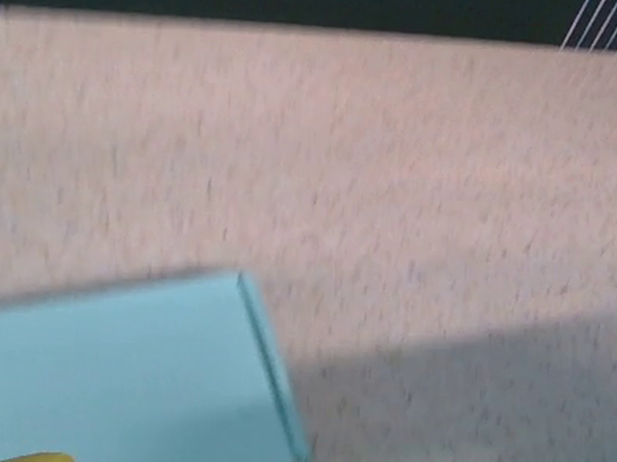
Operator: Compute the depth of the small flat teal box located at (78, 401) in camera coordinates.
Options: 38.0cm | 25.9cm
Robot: 25.9cm
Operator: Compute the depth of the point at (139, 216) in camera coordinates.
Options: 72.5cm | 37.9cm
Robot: 37.9cm
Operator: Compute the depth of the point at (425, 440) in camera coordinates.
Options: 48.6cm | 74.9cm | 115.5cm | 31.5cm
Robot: 31.5cm
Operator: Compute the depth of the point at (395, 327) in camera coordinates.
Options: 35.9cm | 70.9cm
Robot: 35.9cm
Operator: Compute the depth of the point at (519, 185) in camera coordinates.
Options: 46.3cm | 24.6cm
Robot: 46.3cm
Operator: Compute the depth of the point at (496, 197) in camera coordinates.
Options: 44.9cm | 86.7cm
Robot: 44.9cm
